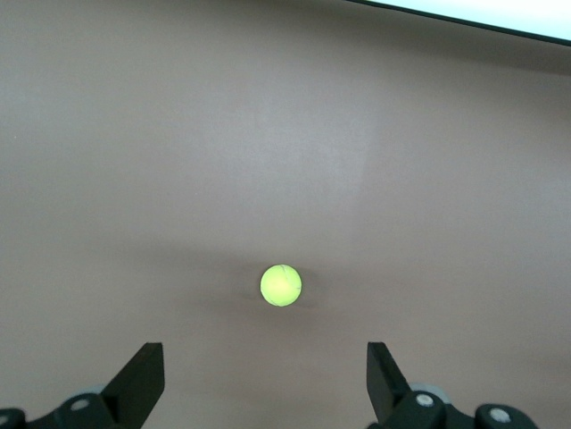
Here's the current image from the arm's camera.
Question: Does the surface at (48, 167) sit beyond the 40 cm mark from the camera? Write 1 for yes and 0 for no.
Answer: 1

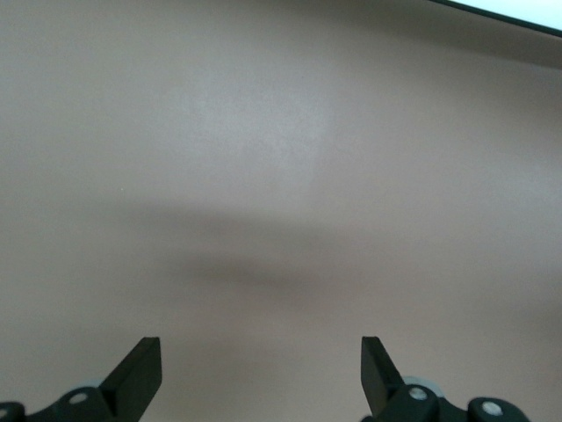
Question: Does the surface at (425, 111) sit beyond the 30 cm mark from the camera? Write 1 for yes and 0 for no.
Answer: 1

